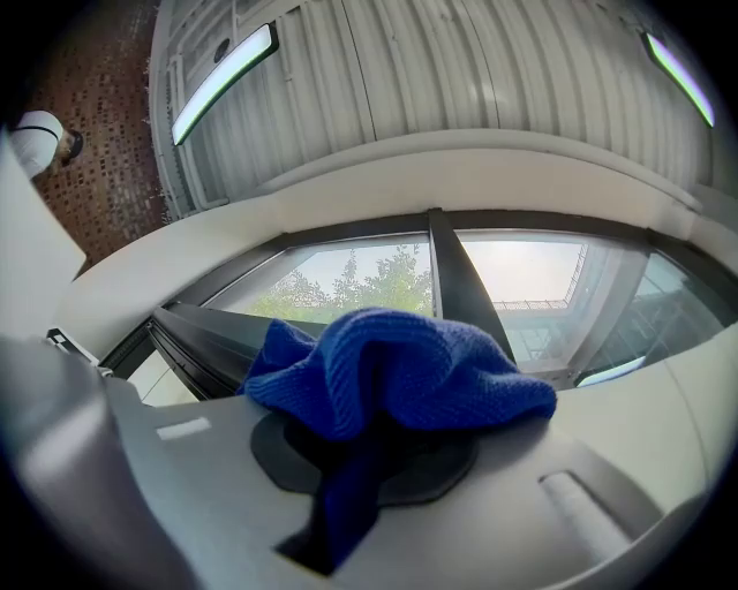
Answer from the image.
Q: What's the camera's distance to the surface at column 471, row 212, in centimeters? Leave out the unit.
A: 73
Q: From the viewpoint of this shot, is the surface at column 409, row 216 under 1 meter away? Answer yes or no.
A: Yes
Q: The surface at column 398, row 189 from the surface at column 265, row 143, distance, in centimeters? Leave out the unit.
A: 117
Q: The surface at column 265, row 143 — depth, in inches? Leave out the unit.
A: 39
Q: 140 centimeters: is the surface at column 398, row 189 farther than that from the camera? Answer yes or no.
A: No
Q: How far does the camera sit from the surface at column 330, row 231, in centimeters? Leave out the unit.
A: 99
